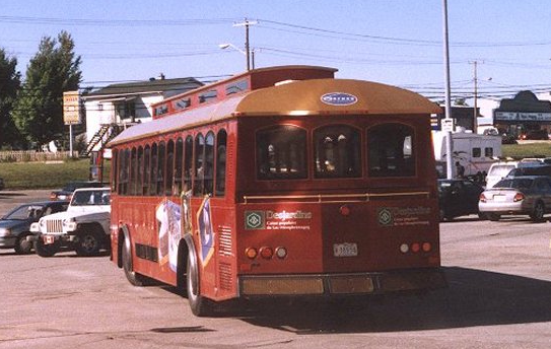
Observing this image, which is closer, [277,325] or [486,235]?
[277,325]

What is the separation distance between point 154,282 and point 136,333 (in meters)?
6.99

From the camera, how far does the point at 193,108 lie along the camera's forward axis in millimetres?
16265

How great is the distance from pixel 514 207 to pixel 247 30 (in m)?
29.7

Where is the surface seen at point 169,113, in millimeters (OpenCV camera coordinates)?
(-1771, -1030, 18074)

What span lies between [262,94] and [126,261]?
8.12m

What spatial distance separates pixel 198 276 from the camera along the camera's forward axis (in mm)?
14327

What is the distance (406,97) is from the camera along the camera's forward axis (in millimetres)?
13355

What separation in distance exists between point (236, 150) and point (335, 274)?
188 centimetres

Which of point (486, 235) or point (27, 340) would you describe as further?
point (486, 235)

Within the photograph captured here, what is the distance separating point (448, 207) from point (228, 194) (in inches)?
982

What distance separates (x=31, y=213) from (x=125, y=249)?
12655 millimetres

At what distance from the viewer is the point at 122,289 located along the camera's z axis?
758 inches

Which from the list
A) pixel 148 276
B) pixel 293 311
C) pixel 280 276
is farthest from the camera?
pixel 148 276

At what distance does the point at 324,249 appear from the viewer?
502 inches

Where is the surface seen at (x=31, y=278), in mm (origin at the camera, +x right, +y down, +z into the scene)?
(-5137, 2194, 22667)

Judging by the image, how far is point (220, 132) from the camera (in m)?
13.5

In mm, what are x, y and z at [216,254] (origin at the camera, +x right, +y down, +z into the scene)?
(-733, 992, 13402)

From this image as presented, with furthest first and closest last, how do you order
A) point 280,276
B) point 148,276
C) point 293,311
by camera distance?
point 148,276 > point 293,311 > point 280,276

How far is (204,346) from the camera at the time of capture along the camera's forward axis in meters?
11.9

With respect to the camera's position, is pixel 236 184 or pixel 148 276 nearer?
pixel 236 184

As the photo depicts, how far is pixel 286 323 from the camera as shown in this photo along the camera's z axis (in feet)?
45.1

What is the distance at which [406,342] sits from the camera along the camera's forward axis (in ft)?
38.5
